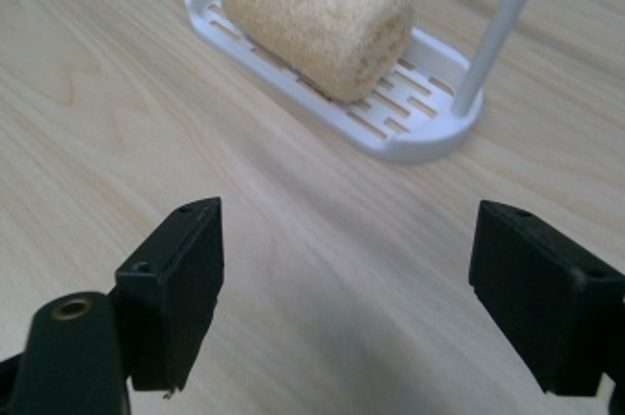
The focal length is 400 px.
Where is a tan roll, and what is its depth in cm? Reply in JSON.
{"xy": [331, 21], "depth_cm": 15.4}
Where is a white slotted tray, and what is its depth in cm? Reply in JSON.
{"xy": [416, 116], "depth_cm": 18.4}
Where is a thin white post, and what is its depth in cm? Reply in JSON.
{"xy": [491, 37], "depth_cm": 13.3}
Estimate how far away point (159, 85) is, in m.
0.194
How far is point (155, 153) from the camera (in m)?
0.175
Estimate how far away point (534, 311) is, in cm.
7.8
